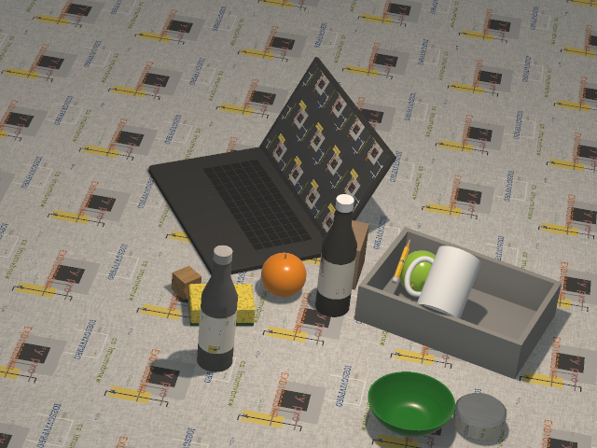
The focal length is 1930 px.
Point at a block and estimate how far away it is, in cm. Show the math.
Pixel: (184, 281)
Opposite edges: (174, 291), (194, 270)
Span in the image = √((194 - 174)² + (291 - 270)²) = 29 px
True span ≈ 5.1 cm
Depth = focal length × true span / span in the image = 1930 × 5.1 / 29 = 339.4 cm
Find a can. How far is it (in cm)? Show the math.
Pixel: (479, 416)
Opposite edges: (455, 411), (505, 421)
Span in the image = √((505 - 455)² + (421 - 411)²) = 51 px
True span ≈ 8.3 cm
Depth = focal length × true span / span in the image = 1930 × 8.3 / 51 = 314.1 cm
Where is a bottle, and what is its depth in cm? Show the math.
Pixel: (337, 261)
Opposite edges: (321, 253), (355, 257)
Span in the image = √((355 - 321)² + (257 - 253)²) = 34 px
True span ≈ 5.9 cm
Depth = focal length × true span / span in the image = 1930 × 5.9 / 34 = 334.9 cm
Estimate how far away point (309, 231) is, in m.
3.533
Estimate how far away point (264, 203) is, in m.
3.587
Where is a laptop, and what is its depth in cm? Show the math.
Pixel: (280, 179)
Opposite edges: (191, 240), (369, 123)
Span in the image = √((369 - 191)² + (240 - 123)²) = 213 px
True span ≈ 38.6 cm
Depth = focal length × true span / span in the image = 1930 × 38.6 / 213 = 349.8 cm
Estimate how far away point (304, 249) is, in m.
3.486
